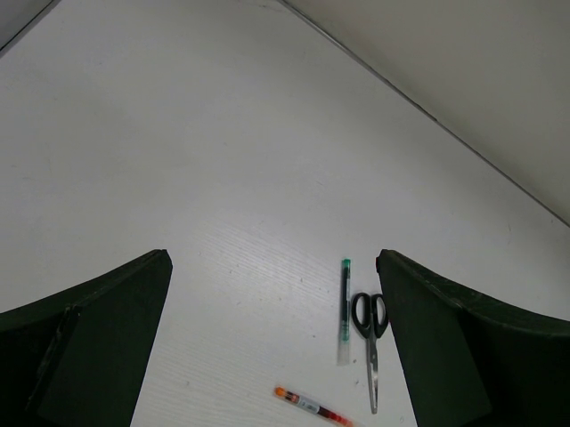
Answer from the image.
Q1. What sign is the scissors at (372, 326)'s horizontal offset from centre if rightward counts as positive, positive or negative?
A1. positive

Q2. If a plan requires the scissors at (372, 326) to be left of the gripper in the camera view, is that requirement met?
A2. no

